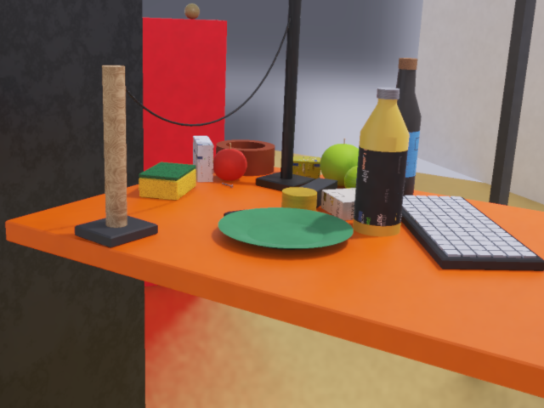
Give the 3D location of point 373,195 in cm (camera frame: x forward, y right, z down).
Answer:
(93.1, 13.9, -1.2)

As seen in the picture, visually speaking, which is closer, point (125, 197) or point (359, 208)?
point (125, 197)

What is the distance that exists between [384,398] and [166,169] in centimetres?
147.6

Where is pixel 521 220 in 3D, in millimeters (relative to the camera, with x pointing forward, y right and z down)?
(1053, 384, 26)

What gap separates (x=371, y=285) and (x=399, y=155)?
22.4cm

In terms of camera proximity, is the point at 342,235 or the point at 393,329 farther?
the point at 342,235

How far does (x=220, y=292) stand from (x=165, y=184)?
0.347 metres

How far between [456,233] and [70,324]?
2.850 feet

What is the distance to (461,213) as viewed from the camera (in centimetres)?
101.3

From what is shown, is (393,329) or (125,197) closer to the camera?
(393,329)

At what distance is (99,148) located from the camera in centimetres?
141.3

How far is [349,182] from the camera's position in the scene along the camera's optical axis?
1.117m

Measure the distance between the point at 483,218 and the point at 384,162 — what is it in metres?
0.188

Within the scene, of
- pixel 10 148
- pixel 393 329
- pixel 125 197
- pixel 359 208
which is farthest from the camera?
pixel 10 148

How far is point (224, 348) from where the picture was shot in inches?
101.53

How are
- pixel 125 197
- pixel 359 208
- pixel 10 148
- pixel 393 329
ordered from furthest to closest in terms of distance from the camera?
1. pixel 10 148
2. pixel 359 208
3. pixel 125 197
4. pixel 393 329

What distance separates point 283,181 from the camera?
117.1cm

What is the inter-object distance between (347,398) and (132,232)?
1591mm

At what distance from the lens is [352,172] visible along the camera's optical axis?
1.120 m

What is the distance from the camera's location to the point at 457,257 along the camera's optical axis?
833 millimetres

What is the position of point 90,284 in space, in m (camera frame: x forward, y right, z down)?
(1.458, -0.390, 0.173)

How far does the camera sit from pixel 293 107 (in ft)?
3.791

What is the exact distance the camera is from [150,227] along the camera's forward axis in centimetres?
89.7
